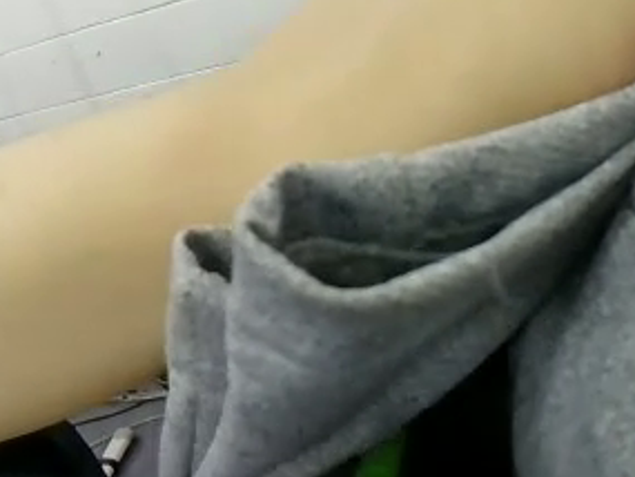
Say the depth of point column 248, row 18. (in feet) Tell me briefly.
Roughly 6.2 ft.
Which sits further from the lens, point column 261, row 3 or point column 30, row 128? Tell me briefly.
Point column 30, row 128 is the farther one.
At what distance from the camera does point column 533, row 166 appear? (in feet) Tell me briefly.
The camera is 0.3 ft from point column 533, row 166.
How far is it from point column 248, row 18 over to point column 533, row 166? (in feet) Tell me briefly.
Approximately 6.1 ft.
